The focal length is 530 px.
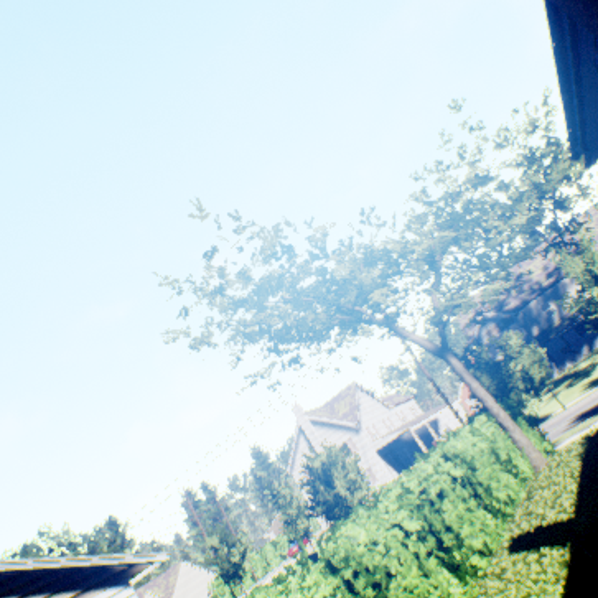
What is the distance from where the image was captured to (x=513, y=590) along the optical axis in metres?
9.57

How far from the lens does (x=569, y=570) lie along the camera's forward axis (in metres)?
8.92

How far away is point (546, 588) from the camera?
8763mm

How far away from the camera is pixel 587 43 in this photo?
9.07 metres

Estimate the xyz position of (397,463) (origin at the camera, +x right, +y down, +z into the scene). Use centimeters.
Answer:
(1072, 1766, 5943)

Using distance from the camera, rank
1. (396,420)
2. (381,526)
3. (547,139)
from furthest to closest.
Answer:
1. (396,420)
2. (547,139)
3. (381,526)

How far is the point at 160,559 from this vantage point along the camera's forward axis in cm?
1701

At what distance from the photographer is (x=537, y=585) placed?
30.3 ft

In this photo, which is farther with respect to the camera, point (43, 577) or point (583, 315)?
point (583, 315)

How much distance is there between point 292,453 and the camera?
61.5 meters

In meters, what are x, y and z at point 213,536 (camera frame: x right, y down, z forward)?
(-7.93, 21.48, 50.02)

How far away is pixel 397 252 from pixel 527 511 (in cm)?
1120

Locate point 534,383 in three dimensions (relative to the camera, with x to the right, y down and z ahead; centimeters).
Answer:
(1593, 550, 3669)

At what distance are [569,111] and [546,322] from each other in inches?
1761

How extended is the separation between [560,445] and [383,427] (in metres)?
38.5

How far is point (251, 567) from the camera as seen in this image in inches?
2767

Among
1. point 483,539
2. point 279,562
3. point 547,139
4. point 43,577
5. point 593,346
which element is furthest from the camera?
point 279,562

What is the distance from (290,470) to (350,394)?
1092 cm

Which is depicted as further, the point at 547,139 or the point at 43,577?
the point at 547,139

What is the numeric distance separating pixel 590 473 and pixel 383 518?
20.2 feet

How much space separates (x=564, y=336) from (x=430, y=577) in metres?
47.8

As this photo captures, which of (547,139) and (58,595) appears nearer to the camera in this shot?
(58,595)

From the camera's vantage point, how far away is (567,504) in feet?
41.6
